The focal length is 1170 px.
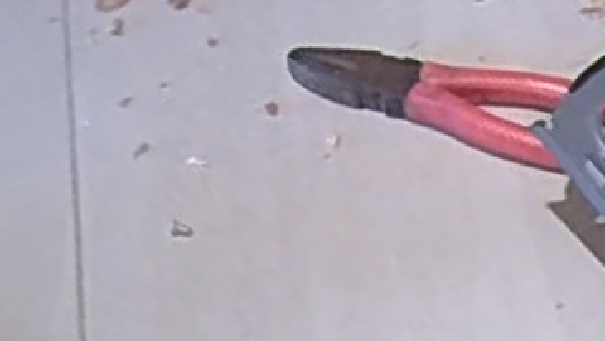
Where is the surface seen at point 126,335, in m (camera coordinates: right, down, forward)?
(-0.073, 0.068, 0.503)

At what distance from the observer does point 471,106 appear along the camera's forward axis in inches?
22.10

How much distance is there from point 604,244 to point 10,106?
1.008 ft

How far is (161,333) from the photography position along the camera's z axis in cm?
50.0

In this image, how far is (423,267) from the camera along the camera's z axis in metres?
0.514

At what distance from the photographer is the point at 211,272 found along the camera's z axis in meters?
0.520

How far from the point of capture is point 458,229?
0.528 m

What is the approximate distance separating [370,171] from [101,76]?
0.158 m

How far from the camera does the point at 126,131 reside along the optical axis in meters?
0.590

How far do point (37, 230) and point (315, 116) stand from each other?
0.142 m

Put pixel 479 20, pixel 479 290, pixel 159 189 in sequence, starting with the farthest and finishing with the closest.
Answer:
pixel 479 20 → pixel 159 189 → pixel 479 290

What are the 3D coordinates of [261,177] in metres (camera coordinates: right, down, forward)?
(-0.019, 0.003, 0.559)

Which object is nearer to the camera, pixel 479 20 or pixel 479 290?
pixel 479 290

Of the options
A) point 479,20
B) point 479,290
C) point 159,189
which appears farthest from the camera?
point 479,20

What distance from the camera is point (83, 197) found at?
0.562 meters

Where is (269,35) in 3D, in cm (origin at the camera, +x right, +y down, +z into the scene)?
(-1.8, -7.3, 63.6)

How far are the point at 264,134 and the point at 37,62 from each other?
13.9 centimetres

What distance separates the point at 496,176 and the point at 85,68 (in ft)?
0.746

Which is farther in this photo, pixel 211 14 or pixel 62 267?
pixel 211 14

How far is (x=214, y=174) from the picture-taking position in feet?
1.846

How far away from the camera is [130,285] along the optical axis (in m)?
0.521

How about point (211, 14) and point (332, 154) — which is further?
point (211, 14)

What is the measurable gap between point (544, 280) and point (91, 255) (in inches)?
7.89
